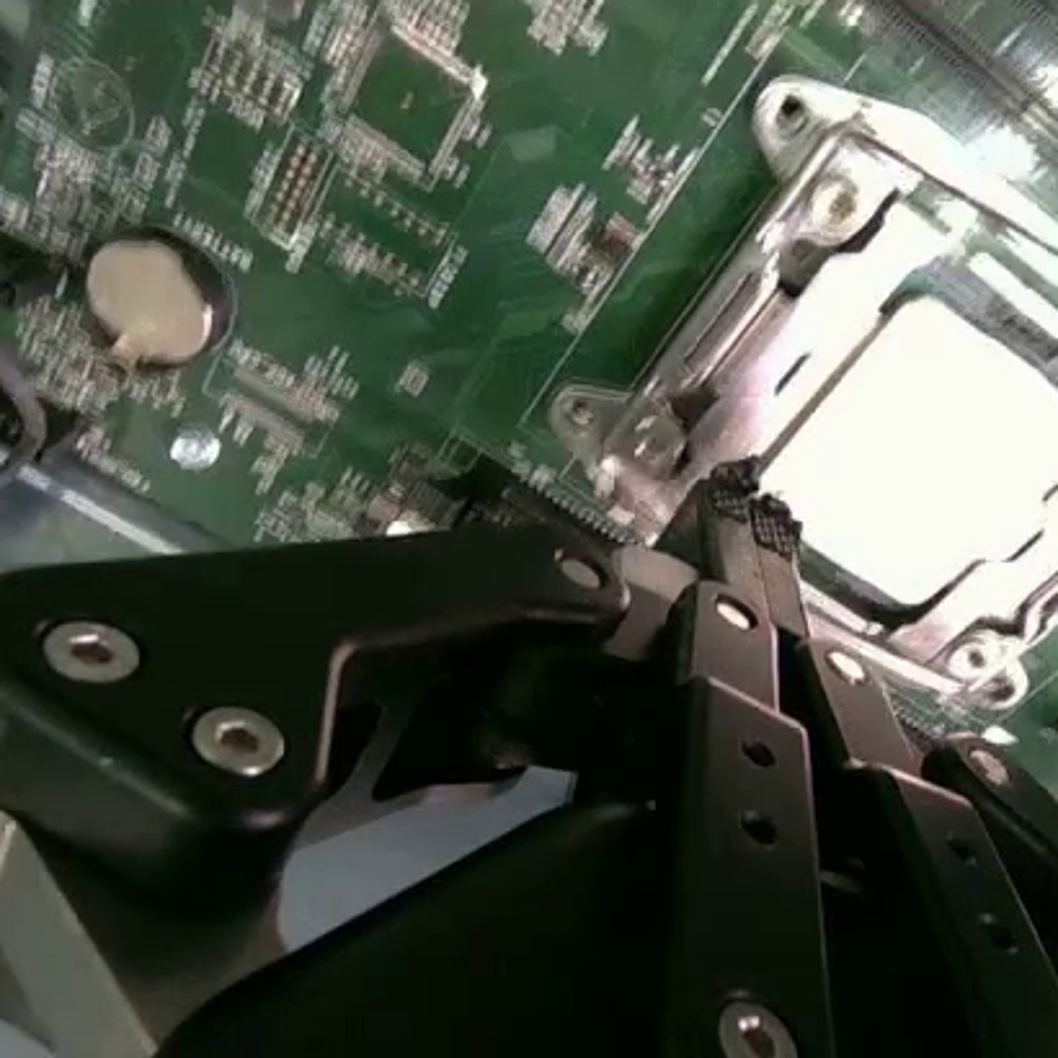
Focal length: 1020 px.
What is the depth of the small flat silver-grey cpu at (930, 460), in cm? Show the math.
Physical size: about 4.3 cm
Edges: (843, 566), (1016, 357)
Size in the image = sqrt((1016 - 843)^2 + (566 - 357)^2) = 271 px
Depth = focal length * physical size / size in the image = 1020 * 4.3 / 271 = 16.2 cm
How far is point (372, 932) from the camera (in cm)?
6.8
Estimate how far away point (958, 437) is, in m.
0.16
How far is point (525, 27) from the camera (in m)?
0.14
